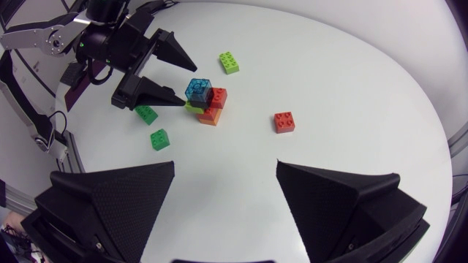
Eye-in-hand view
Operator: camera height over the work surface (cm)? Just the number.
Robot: 27.3
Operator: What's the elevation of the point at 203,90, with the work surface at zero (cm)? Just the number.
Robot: 9.4
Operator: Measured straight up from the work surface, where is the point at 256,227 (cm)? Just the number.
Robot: 0.0
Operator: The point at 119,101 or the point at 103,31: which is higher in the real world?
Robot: point at 103,31
